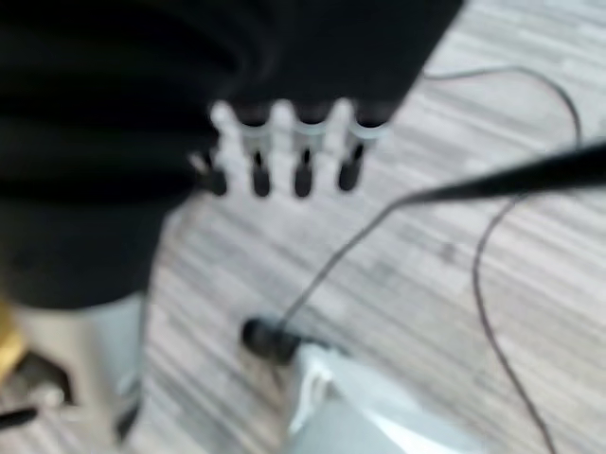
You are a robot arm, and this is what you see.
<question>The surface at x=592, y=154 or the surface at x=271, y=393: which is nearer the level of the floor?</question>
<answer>surface at x=271, y=393</answer>
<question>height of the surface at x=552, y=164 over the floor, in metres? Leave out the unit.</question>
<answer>0.517</answer>
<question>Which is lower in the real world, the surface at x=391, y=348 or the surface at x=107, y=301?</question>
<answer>surface at x=391, y=348</answer>
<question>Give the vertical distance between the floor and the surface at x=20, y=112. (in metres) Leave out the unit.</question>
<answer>0.534</answer>
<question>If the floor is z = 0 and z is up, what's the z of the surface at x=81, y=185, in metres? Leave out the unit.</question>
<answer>0.527</answer>
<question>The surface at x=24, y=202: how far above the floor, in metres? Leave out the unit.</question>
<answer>0.516</answer>
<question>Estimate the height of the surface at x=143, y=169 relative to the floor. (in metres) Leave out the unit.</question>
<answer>0.527</answer>
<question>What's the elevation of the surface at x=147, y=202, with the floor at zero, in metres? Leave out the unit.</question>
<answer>0.520</answer>
